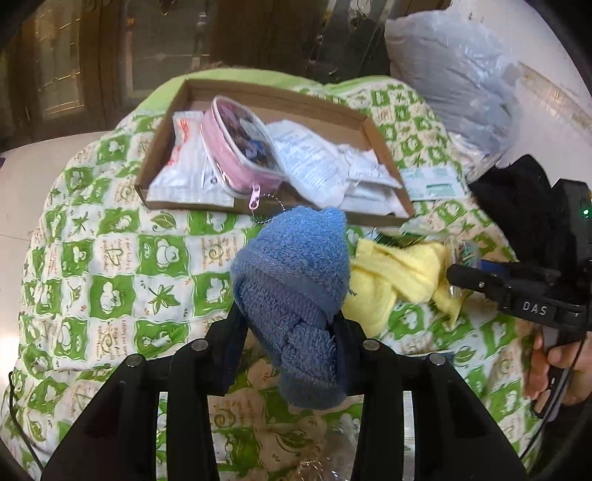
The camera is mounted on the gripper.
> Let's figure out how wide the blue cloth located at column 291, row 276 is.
A gripper closing on the blue cloth located at column 291, row 276 needs an opening of about 0.046 meters.
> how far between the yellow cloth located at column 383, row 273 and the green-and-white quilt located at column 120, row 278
The yellow cloth located at column 383, row 273 and the green-and-white quilt located at column 120, row 278 are 0.221 meters apart.
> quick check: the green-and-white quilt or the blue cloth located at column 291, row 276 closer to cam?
Of the green-and-white quilt and the blue cloth located at column 291, row 276, the lower depth value goes to the blue cloth.
